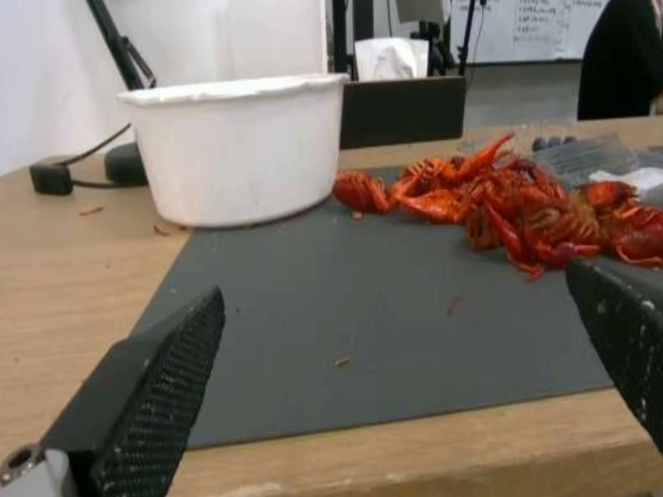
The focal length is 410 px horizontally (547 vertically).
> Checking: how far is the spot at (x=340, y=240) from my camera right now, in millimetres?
334 millimetres.
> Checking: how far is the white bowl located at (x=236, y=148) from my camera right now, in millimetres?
343 millimetres.
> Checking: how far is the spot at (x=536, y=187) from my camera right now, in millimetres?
312 millimetres.
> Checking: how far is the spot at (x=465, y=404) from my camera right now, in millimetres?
172 millimetres.
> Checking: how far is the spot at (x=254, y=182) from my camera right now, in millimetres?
360 millimetres.
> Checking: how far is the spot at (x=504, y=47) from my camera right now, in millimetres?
2413 millimetres.
